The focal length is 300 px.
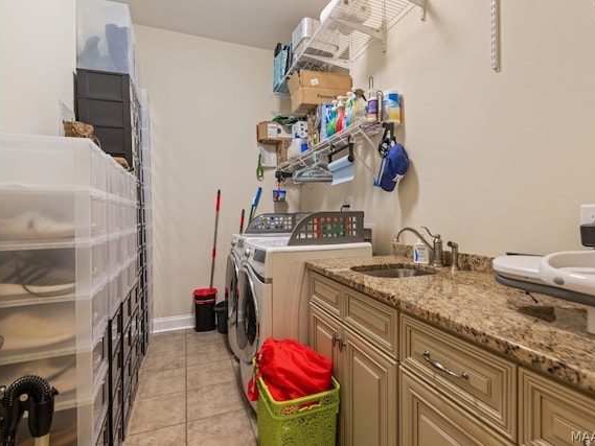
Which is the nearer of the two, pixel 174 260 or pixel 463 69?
pixel 463 69

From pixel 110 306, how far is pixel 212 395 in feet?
3.48

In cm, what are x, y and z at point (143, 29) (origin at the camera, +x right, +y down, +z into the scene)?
(-154, -195, 309)

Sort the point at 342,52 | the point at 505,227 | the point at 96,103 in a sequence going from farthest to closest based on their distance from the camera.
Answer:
the point at 342,52, the point at 96,103, the point at 505,227

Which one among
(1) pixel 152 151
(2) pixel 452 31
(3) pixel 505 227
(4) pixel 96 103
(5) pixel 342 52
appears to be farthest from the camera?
(1) pixel 152 151

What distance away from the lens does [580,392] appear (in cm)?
50

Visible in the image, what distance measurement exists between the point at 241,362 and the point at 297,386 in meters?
0.92

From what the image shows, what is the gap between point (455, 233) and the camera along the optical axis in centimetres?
146

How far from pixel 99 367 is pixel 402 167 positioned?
5.59 feet

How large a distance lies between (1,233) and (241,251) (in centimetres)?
145

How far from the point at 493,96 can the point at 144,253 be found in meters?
2.72

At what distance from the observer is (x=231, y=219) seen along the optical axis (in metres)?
3.44

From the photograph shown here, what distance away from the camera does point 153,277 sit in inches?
123

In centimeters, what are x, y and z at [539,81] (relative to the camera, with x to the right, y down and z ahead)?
(89, -52, 108)

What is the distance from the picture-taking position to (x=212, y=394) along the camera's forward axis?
2.03 m

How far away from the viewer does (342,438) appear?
1.31 meters

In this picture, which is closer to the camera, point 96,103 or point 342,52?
point 96,103

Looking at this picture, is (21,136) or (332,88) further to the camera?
(332,88)

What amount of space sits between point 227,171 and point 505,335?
10.3ft

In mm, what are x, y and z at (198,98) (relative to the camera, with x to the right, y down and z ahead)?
(-1065, -1338, 3284)

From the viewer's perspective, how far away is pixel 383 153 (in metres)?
1.85

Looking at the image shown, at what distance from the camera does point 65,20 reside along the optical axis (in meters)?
1.94

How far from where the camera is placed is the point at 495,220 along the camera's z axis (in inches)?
49.8
